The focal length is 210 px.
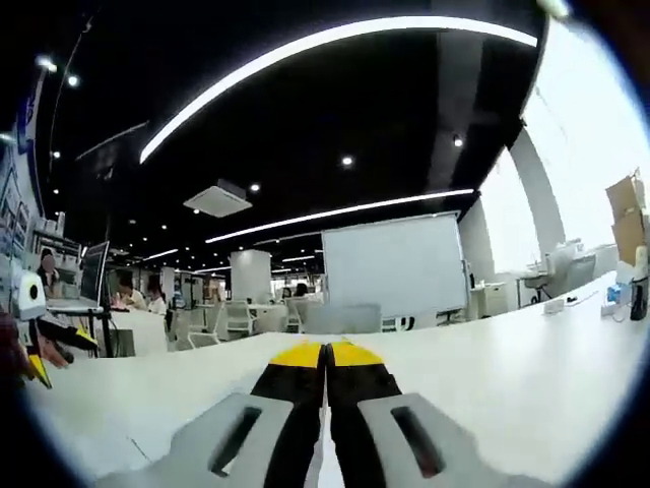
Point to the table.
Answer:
[528, 356]

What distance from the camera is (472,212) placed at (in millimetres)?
4098

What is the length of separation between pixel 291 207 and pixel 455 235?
3.592 metres

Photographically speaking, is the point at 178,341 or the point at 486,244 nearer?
the point at 178,341

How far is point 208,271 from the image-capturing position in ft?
16.093

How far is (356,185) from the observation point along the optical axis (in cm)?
375.9

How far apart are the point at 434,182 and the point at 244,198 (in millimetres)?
3530

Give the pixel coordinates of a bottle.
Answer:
(640, 290)

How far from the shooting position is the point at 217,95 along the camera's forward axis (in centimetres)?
131.2

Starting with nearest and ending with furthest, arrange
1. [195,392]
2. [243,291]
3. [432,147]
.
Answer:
[195,392] < [432,147] < [243,291]

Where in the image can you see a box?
[628,219]

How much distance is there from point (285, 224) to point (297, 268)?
109.0 centimetres

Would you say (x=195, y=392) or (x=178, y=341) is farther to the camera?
(x=178, y=341)

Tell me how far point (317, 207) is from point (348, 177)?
3.913 ft

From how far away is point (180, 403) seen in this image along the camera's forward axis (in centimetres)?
25.3

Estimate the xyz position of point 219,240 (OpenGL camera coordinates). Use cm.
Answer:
(-268.5, 17.6, -497.9)

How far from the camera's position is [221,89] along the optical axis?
1270 mm

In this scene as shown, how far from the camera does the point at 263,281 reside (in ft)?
16.178

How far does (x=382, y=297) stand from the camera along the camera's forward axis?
123.1cm

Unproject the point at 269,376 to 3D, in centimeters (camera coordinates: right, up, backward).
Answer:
(-2.2, -5.1, -7.1)
